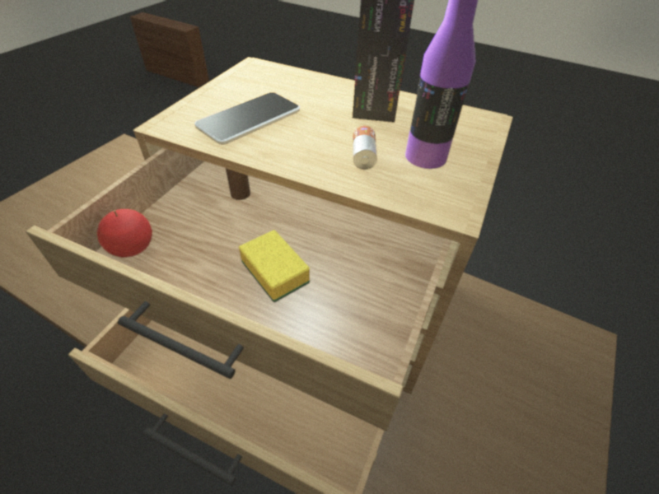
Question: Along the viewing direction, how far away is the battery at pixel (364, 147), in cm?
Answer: 52.1

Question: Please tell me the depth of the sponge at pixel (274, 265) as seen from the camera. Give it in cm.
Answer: 51.1

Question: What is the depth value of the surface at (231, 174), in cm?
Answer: 61.3

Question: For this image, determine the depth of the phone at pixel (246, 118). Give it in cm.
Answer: 61.5

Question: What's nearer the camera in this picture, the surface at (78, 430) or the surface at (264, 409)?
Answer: surface at (264, 409)

